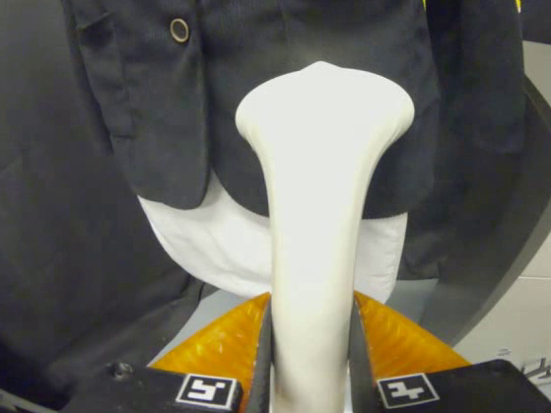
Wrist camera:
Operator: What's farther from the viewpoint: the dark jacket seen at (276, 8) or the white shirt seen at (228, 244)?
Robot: white shirt
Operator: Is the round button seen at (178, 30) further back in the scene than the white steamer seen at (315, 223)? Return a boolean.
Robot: true
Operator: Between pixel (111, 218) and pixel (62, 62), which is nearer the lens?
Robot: pixel (62, 62)
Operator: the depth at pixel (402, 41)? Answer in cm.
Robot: 17
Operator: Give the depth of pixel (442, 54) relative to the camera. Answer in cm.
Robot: 20
